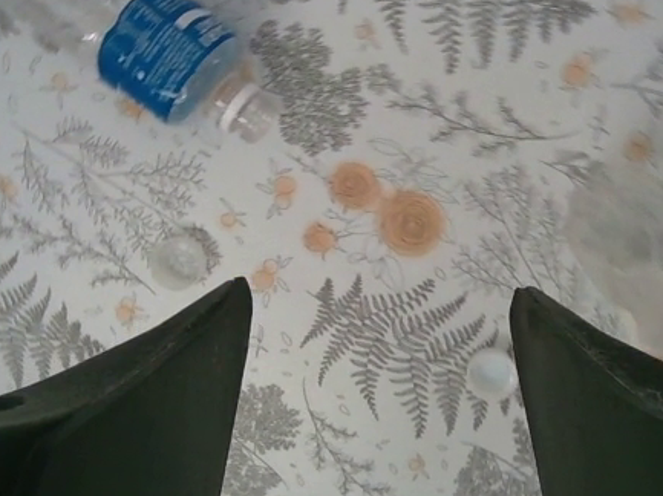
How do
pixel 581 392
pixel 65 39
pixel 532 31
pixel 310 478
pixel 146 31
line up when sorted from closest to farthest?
1. pixel 581 392
2. pixel 146 31
3. pixel 532 31
4. pixel 65 39
5. pixel 310 478

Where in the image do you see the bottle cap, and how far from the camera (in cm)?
[490, 374], 37.7 cm

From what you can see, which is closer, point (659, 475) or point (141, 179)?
point (659, 475)

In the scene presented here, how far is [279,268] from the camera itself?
15.09 inches

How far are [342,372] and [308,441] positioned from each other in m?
0.054

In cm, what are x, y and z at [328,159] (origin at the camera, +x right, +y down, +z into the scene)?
(-0.1, -5.4, 36.5)

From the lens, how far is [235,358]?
13.8 centimetres

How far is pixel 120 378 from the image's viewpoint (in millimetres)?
89

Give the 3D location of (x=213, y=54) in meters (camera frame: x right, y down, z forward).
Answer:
(-0.060, -0.099, 0.309)

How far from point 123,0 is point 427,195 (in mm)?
216

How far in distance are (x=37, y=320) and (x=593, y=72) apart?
0.384m

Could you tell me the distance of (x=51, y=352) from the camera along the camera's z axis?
1.372 feet

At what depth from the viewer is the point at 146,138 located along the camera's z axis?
37.9 centimetres

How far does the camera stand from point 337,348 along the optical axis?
388mm

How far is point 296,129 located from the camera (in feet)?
1.195

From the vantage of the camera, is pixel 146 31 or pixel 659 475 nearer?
pixel 659 475

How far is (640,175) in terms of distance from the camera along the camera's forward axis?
339 mm

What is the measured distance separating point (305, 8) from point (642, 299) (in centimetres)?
26.8
